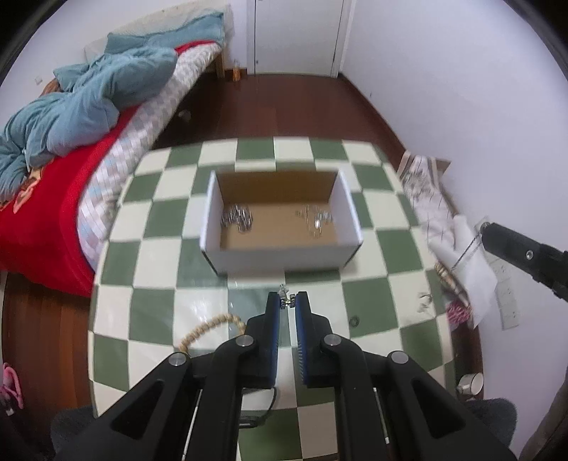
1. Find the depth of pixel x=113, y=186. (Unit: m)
Approx. 0.361 meters.
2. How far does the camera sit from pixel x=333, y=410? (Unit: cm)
Approx. 20.3 centimeters.
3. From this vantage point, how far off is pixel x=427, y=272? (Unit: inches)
Approx. 11.9 inches.
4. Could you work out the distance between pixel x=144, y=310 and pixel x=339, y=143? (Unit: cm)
Approx. 48.4 centimeters.
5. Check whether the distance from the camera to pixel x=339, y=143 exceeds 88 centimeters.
No.
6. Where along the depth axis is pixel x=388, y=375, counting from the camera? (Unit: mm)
Approx. 62 millimeters.
